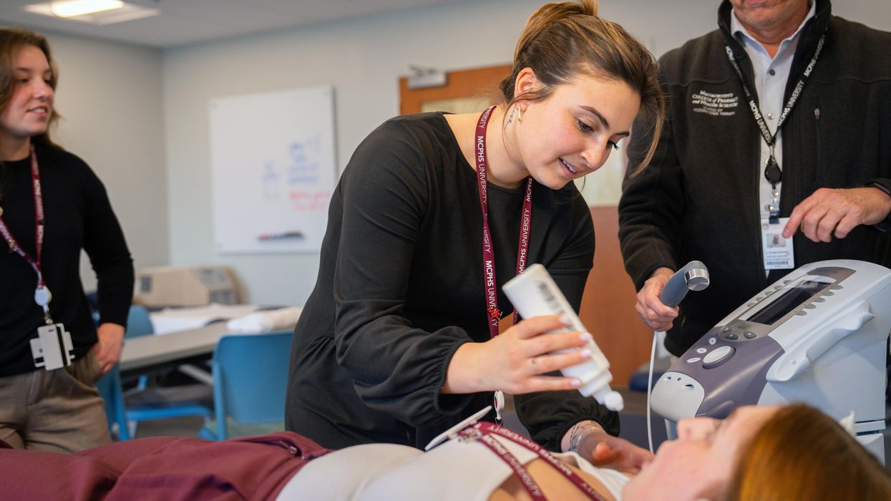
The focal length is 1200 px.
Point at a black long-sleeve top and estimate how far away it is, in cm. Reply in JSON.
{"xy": [422, 293], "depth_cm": 202.9}
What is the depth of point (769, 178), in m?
2.328
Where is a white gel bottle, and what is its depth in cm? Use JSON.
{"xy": [553, 301], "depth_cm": 163.9}
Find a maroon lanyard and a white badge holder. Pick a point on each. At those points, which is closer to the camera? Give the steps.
Maroon lanyard: pixel (486, 229), depth ≈ 203.1 cm
White badge holder: pixel (776, 245), depth ≈ 231.1 cm
Depths: 203.1 < 231.1
Answer: maroon lanyard
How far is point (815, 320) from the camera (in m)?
1.921
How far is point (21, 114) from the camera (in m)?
2.689
